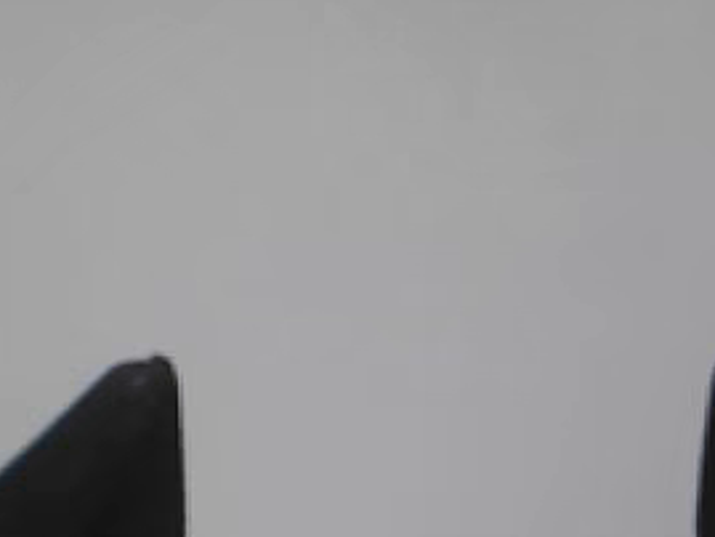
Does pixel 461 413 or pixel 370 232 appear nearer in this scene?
pixel 461 413

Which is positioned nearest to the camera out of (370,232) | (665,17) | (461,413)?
(461,413)

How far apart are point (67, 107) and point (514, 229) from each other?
0.162 metres

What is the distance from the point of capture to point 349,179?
43.7 centimetres

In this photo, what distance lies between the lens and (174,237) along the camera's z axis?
1.399 feet

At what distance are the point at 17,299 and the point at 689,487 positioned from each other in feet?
0.684

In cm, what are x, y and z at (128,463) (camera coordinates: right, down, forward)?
(-1.7, 1.5, 10.3)

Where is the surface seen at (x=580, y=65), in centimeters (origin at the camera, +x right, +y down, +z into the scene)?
(8.1, -7.3, 46.4)

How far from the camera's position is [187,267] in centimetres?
41.9

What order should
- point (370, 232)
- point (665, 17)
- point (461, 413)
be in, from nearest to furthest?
point (461, 413) < point (370, 232) < point (665, 17)

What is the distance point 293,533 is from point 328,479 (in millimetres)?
17

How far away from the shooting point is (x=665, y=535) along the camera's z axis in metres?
0.365

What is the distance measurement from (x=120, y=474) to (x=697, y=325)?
324 mm

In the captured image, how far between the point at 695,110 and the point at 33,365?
0.235 m

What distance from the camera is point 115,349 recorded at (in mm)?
403

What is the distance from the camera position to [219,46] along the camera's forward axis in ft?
1.555

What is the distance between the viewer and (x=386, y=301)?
41.0 centimetres

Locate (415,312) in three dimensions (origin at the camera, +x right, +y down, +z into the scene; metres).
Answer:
(0.018, 0.013, 0.408)

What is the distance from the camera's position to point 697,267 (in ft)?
1.358

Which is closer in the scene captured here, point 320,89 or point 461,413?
point 461,413

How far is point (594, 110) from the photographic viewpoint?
0.452m

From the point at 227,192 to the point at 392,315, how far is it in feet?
0.239
